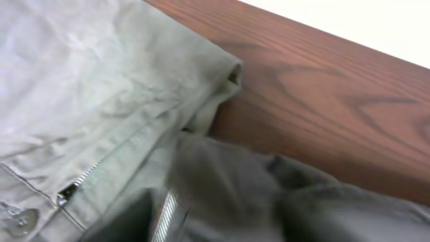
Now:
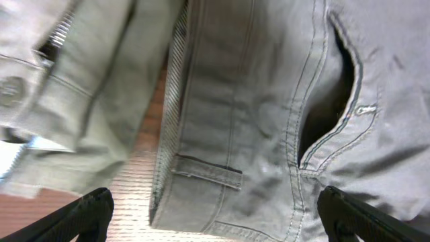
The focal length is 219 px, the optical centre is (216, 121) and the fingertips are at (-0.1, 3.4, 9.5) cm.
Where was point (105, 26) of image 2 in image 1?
[119, 175]
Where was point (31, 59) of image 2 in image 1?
[52, 196]
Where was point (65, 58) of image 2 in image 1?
[78, 195]
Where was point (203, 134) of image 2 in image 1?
out of view
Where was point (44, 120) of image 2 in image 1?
out of view
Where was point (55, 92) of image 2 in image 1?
[58, 225]
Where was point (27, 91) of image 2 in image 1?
[37, 225]
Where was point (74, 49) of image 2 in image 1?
[88, 189]
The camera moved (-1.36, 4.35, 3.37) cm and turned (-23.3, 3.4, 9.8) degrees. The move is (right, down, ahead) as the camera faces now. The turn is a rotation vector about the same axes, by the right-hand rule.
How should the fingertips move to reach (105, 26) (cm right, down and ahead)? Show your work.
Same point in image 1: (119, 175)
Lens distortion: small
With the camera's turn undone = (119, 175) rotated by (23.3, -3.4, -9.8) degrees = (109, 102)
Shift in y = 102 - 26 = 76 px
Pixels from centre = 102 - 121 = -19 px
Depth = (focal length · move down - pixels from centre · move ahead) / shift = (219 · 4.35 - (-19) · 3.37) / 76 = (952.65 - (-64.03)) / 76 = 1016.68 / 76 = 13.4 cm
Right of the camera = (x - centre x) · depth / focal length = (105 - 216) · 13.4 / 219 = -6.8 cm
Down from the camera = (y - centre y) · depth / focal length = (26 - 121) · 13.4 / 219 = -5.8 cm
From the fingertips = (right, down, depth) - fingertips = (-6.8, -5.8, 13.4) - (-0.1, 3.4, 9.5) = (-6.7, -9.2, 3.9) cm
Between the fingers? no
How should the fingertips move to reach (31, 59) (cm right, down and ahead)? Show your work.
Same point in image 1: (52, 196)
Lens distortion: small
With the camera's turn undone = (52, 196) rotated by (23.3, -3.4, -9.8) degrees = (52, 132)
Shift in y = 132 - 59 = 73 px
Pixels from centre = 132 - 121 = 11 px
Depth = (focal length · move down - pixels from centre · move ahead) / shift = (219 · 4.35 - 11 · 3.37) / 73 = (952.65 - 37.07) / 73 = 915.58 / 73 = 12.5 cm
Right of the camera ≈ -10.8 cm
Down from the camera ≈ -3.6 cm
From the fingertips = (right, down, depth) - fingertips = (-10.8, -3.6, 12.5) - (-0.1, 3.4, 9.5) = (-10.7, -7.0, 3.0) cm
Between the fingers? no
